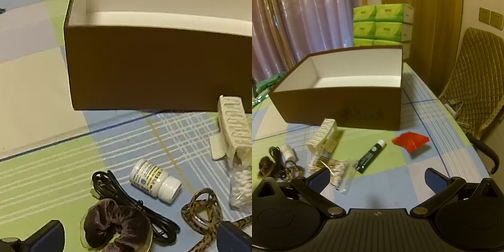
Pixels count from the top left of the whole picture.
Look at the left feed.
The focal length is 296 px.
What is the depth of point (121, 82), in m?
0.311
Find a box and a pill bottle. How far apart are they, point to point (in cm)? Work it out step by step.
Box: pixel (186, 76), depth ≈ 30.7 cm
Pill bottle: pixel (155, 181), depth ≈ 27.2 cm
Difference in the image plane ≈ 11.4 cm
Depth difference = 30.7 - 27.2 = 3.5 cm
Straight-line distance = sqrt(difference in the image plane^2 + depth difference^2) = sqrt(11.4^2 + 3.5^2) = 11.9 cm
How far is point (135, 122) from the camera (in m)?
0.343
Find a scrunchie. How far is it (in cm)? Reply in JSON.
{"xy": [116, 232], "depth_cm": 23.3}
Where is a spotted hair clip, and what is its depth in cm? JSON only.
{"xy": [202, 219], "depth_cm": 26.9}
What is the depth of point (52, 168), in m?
0.298
